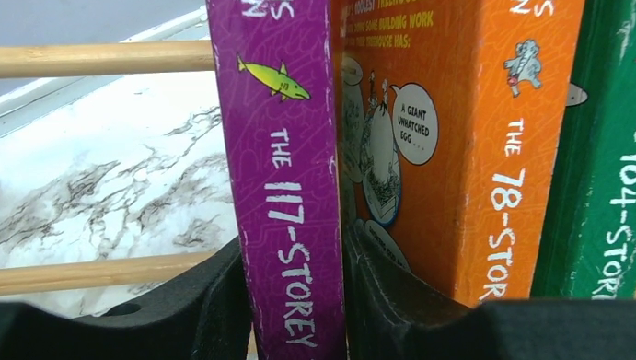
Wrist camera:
Give me the range from the camera to the spot at pixel (x=161, y=249). Reply in plain English.
The spot at pixel (x=161, y=249) lies at roughly 27.5 cm from the camera.
Which is closer: the spot at pixel (x=139, y=70), the spot at pixel (x=302, y=138)? Reply in plain English.
For the spot at pixel (x=139, y=70) versus the spot at pixel (x=302, y=138), closer to the camera is the spot at pixel (x=302, y=138).
i need the depth for the spot at pixel (x=559, y=42)
Reply in plain English.
The estimated depth of the spot at pixel (x=559, y=42) from the camera is 7.9 cm.
From the camera's point of view, is the spot at pixel (x=124, y=54) or the spot at pixel (x=456, y=248) farther away? Reply in plain English.
In terms of distance to the camera, between the spot at pixel (x=456, y=248) and the spot at pixel (x=124, y=54) the larger belongs to the spot at pixel (x=124, y=54).
How far away from the viewer does the spot at pixel (x=517, y=292) sit? Reply in plain English.
The range from the camera to the spot at pixel (x=517, y=292) is 9.6 cm.
How far is it from the spot at pixel (x=559, y=42) over to the spot at pixel (x=139, y=70)? Reply in plain English.
As the crow flies, the spot at pixel (x=559, y=42) to the spot at pixel (x=139, y=70) is 18.6 cm.
